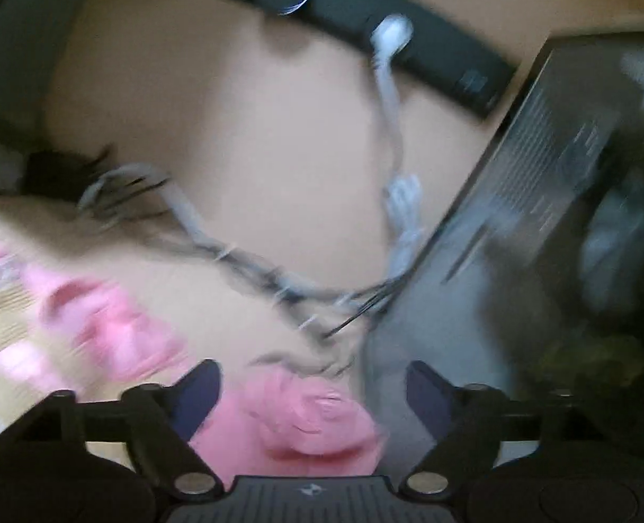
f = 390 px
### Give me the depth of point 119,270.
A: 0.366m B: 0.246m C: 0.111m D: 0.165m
A

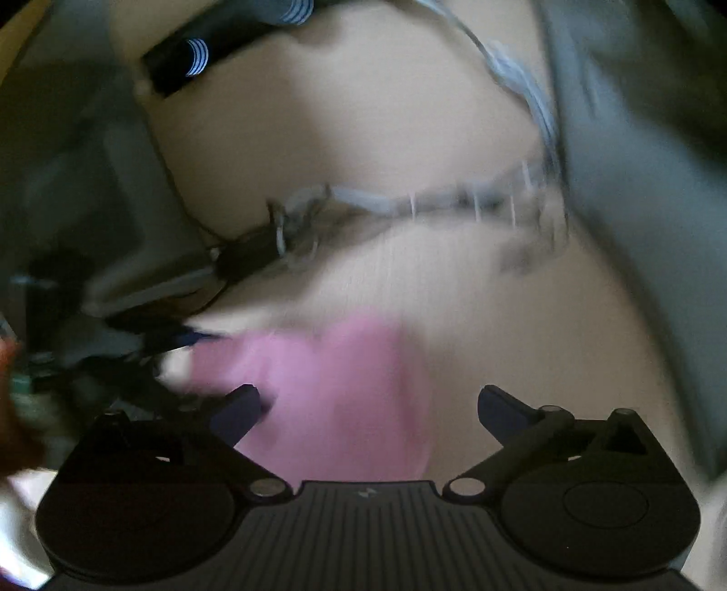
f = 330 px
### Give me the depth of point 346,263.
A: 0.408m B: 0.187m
A

